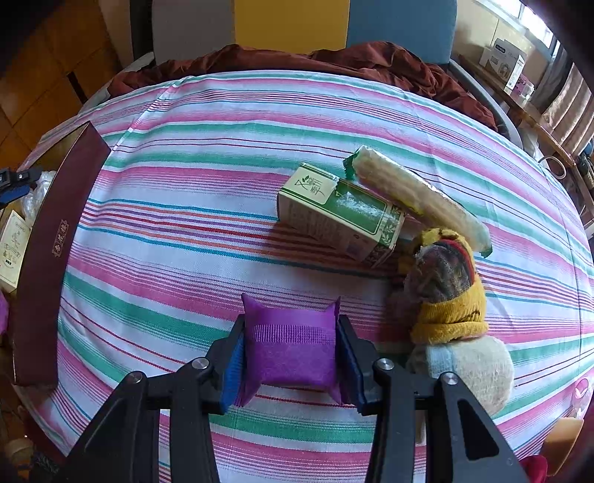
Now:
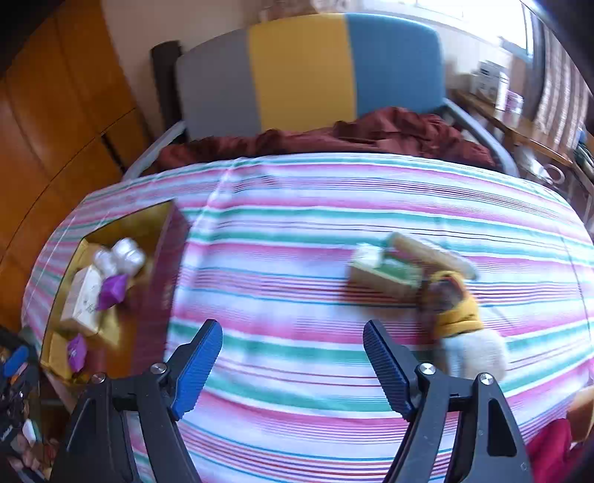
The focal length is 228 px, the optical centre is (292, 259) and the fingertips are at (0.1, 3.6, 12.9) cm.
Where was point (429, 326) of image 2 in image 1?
[407, 316]
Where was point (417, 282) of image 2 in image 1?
[392, 238]
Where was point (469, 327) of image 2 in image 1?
[472, 332]
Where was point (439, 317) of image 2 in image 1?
[429, 309]
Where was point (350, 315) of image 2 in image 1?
[274, 278]
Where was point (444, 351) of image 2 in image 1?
[431, 366]
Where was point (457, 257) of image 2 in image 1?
[464, 211]
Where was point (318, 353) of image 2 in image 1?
[215, 336]
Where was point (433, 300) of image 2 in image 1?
[419, 275]
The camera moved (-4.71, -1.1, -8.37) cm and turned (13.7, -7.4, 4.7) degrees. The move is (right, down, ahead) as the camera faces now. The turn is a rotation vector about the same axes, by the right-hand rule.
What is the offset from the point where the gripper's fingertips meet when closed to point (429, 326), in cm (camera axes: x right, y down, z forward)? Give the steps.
Match in image 1: (407, 316)
Lens distortion: too large to triangulate
Depth ≈ 17.6 cm
Right of the camera ≈ 12.6 cm
Down from the camera ≈ 6.2 cm
Offset = (right, down, depth) − fingertips = (12.6, 6.2, 17.6) − (0.1, 3.6, 12.9) = (12.5, 2.6, 4.7) cm
Between the fingers? no
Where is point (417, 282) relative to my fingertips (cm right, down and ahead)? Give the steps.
Match in image 1: (392, 238)
Lens distortion: too large to triangulate
Depth ≈ 18.8 cm
Right of the camera ≈ 11.5 cm
Down from the camera ≈ 2.1 cm
Offset = (right, down, depth) − fingertips = (11.5, 2.1, 18.8) − (0.1, 3.6, 12.9) = (11.4, -1.5, 5.9) cm
Between the fingers? no
